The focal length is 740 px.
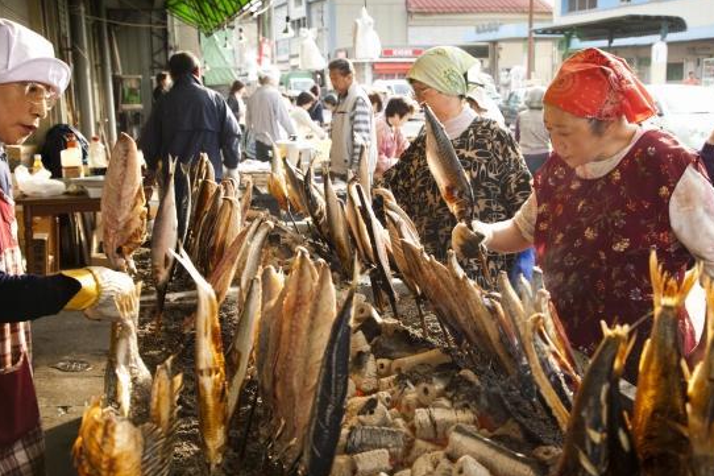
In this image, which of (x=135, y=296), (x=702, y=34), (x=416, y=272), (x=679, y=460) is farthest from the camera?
(x=702, y=34)

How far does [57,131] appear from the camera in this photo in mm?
6975

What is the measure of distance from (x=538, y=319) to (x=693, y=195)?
832 mm

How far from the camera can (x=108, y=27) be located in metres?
14.5

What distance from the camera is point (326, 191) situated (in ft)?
10.1

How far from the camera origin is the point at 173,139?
6.04 m

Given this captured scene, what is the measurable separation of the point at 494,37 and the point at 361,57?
2505 cm

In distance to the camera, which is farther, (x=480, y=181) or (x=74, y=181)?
(x=74, y=181)

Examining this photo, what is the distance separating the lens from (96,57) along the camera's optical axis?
12.8 metres

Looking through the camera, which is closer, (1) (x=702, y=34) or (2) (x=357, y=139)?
(2) (x=357, y=139)

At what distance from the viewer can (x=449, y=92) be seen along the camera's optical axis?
333 centimetres

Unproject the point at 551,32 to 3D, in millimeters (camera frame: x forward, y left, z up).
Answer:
(17936, -4688, 4955)

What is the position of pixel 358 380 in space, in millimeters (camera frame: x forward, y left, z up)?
(2370, -6, -456)

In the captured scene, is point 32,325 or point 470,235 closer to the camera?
point 470,235

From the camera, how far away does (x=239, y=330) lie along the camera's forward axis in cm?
168

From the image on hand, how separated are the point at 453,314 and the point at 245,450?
68 cm

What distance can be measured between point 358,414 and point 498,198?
1.51 metres

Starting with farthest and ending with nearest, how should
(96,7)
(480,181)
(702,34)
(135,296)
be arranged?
(702,34) → (96,7) → (480,181) → (135,296)

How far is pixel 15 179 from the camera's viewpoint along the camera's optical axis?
4938mm

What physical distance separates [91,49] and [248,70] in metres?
9.94

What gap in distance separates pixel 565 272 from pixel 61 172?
5.53 meters

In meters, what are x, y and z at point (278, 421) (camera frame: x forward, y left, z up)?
(1.66, 0.18, -0.41)

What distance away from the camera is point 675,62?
29.5 meters
